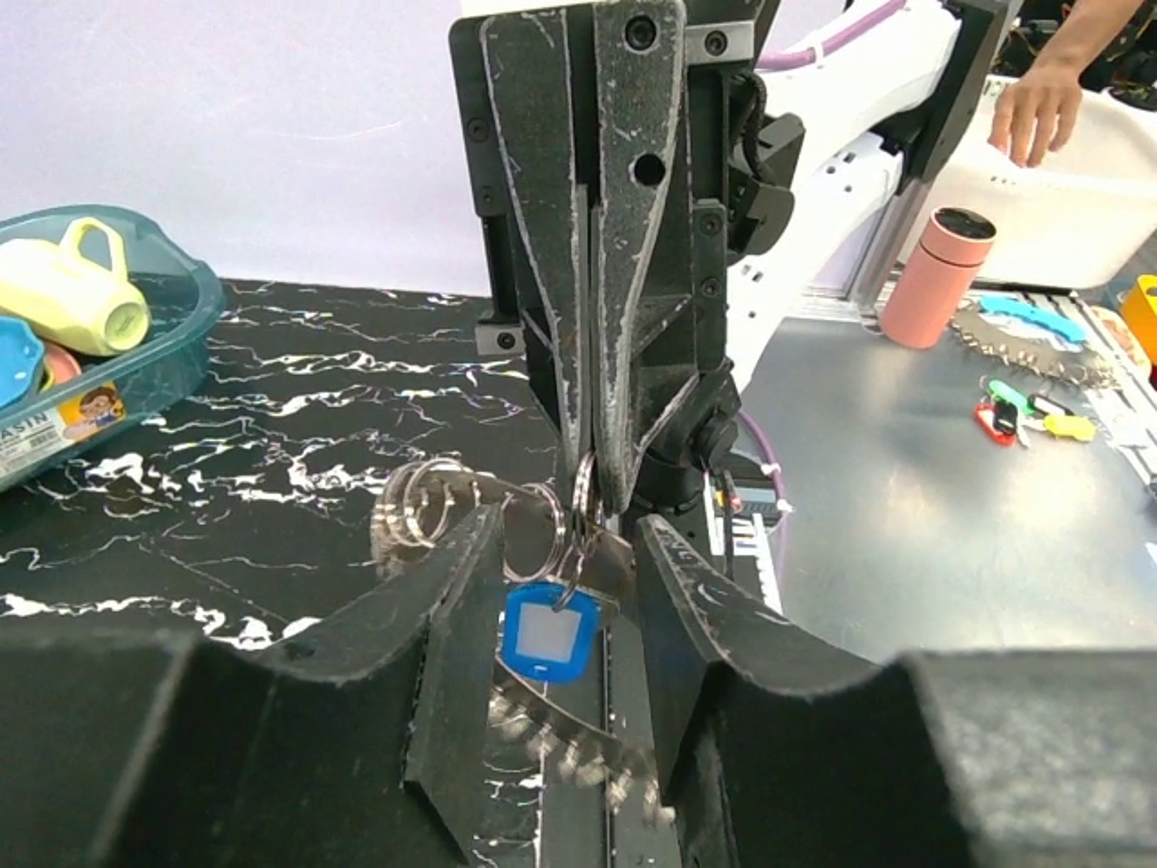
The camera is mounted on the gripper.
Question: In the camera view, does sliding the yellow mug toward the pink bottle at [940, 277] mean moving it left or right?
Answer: right

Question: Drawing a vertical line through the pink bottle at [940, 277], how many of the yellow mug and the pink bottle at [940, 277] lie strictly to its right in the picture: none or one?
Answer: none

